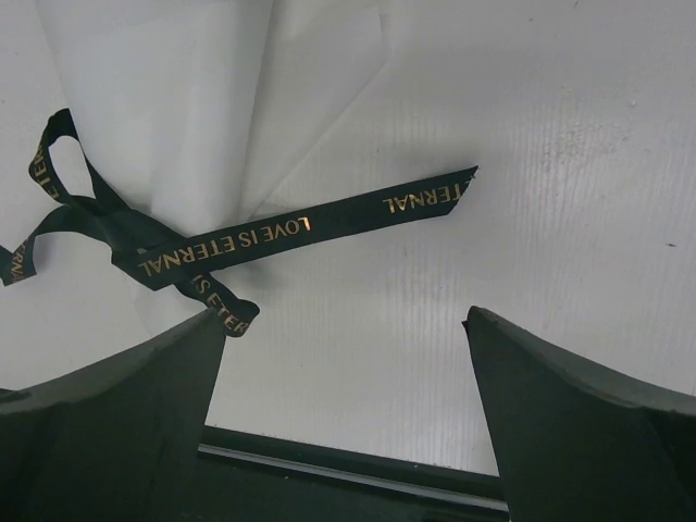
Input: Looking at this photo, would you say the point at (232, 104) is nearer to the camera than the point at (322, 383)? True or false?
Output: true
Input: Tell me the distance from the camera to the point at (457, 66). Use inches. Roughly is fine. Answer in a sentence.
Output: Its depth is about 10 in.
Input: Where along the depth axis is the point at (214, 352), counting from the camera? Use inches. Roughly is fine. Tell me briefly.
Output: Looks like 5 in.
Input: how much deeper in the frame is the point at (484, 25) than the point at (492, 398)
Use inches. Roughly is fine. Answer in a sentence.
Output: The gap is 4 in.
